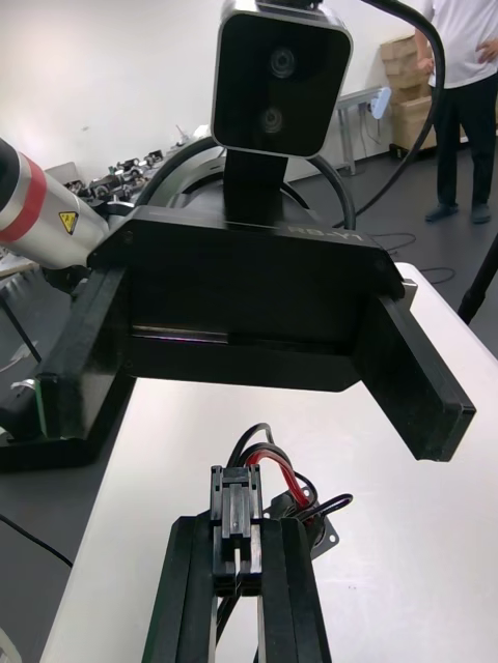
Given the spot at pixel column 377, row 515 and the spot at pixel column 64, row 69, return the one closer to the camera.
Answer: spot at pixel column 377, row 515
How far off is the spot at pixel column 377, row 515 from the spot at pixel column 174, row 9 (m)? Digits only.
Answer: 4.54
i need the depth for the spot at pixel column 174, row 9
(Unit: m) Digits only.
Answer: 3.67
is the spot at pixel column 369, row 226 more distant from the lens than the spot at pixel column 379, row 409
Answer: yes
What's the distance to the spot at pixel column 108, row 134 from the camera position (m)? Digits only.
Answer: 4.20
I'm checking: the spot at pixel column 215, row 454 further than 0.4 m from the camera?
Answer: yes
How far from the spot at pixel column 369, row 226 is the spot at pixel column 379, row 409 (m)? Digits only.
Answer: 2.91
